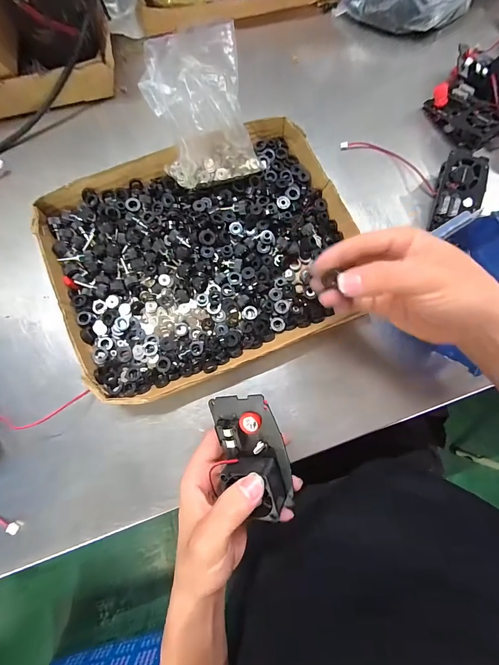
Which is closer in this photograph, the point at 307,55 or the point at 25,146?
the point at 25,146

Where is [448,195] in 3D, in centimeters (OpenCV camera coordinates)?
(23.5, -16.2, 36.5)

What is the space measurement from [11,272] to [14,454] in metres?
0.198

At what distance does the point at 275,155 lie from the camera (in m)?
0.376

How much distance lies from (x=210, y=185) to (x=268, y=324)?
0.568 feet

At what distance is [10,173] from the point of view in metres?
0.360

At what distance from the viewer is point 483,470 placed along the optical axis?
3.742 feet

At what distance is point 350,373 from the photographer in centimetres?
37.3

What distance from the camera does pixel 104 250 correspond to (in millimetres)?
337

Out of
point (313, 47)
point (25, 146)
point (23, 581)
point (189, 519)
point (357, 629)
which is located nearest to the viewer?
point (189, 519)

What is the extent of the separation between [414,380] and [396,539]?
0.175m

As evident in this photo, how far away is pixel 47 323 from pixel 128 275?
104mm

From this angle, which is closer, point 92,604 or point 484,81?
point 484,81

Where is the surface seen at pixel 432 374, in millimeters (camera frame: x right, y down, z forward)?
(228, 52, 384)

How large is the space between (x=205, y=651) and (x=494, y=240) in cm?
47.8

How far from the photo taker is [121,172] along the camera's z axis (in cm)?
35.0

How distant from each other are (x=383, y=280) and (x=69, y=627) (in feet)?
4.580

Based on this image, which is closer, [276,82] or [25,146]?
[25,146]

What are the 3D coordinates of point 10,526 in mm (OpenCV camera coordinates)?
(-231, 187, 298)

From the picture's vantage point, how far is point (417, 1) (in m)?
0.402

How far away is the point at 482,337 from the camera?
22.8 cm

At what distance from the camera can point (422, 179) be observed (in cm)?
38.9

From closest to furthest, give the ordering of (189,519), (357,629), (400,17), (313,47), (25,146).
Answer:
(189,519)
(357,629)
(25,146)
(400,17)
(313,47)
